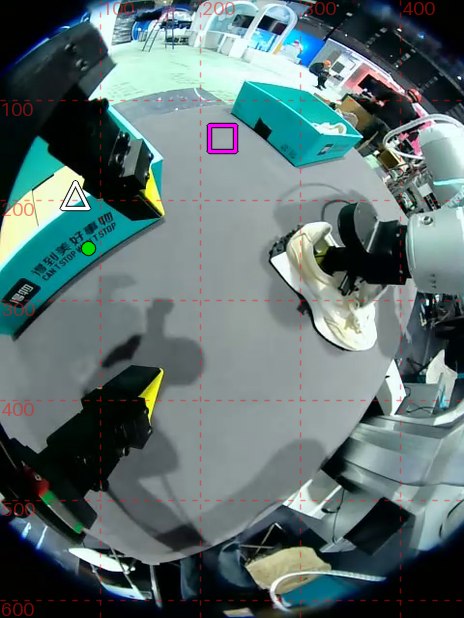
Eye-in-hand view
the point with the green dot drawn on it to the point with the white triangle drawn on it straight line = 9.7 cm
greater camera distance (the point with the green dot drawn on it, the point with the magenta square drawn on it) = the point with the magenta square drawn on it
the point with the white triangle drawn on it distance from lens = 15.6 cm
